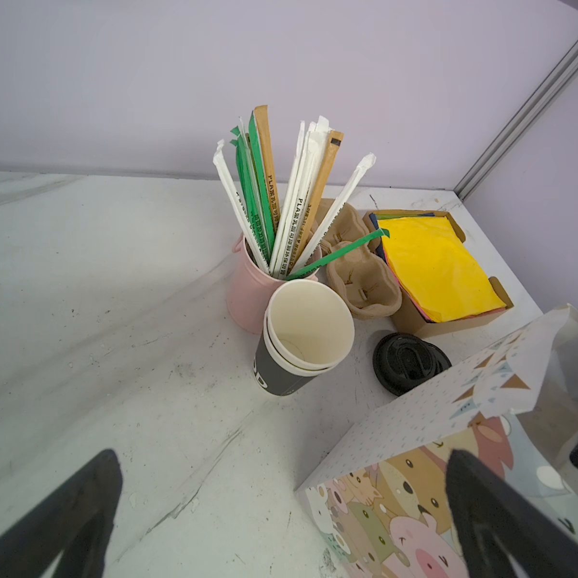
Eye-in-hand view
> Horizontally in the image, which side of the loose black lid is the gripper on?
A) right
B) left
B
> Would the gripper fingertips overshoot the bag stand nested lidless cups given a forward move of 20 cm?
A) No
B) Yes
A
> Imagine someone sliding the bag stand nested lidless cups over to the loose black lid. Right or left, in the image?
A) right
B) left
A
